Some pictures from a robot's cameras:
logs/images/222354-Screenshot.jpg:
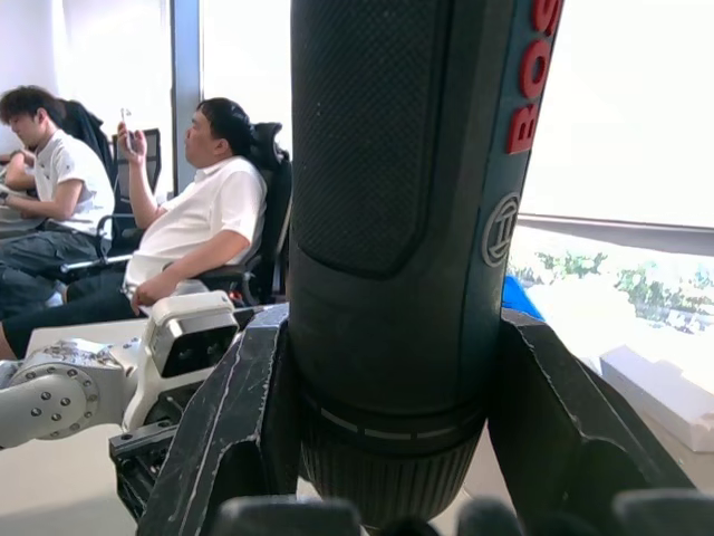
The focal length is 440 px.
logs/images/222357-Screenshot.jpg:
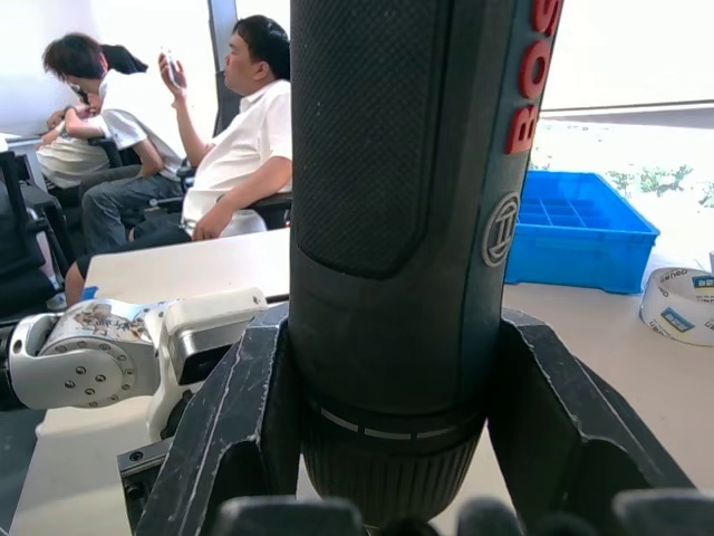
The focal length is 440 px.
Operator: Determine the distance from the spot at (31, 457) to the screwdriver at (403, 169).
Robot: 40.0 centimeters.
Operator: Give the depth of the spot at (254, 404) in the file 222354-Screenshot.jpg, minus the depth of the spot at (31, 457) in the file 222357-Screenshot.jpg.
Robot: -26.6 centimeters.
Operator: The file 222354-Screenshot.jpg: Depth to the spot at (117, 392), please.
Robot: 32.1 centimeters.
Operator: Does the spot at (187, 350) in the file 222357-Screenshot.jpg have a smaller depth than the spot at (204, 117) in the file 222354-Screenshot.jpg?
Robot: Yes.
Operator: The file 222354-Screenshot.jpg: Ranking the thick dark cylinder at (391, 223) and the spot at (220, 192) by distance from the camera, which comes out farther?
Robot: The spot at (220, 192).
